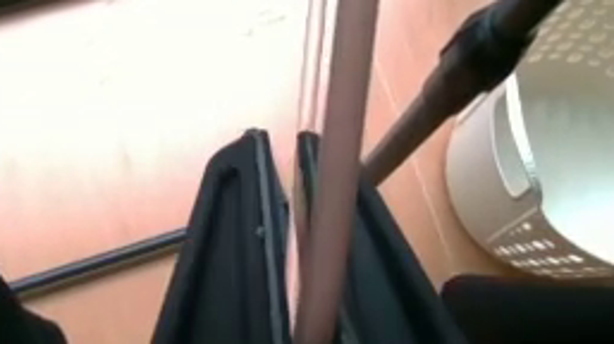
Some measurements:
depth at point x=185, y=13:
122.4 centimetres
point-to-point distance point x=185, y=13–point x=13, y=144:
33.7 centimetres
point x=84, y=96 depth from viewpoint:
116.7 centimetres
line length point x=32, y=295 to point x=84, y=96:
30.9 centimetres
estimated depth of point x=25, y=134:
114.0 centimetres
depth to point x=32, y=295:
108.9 centimetres
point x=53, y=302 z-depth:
109.3 centimetres
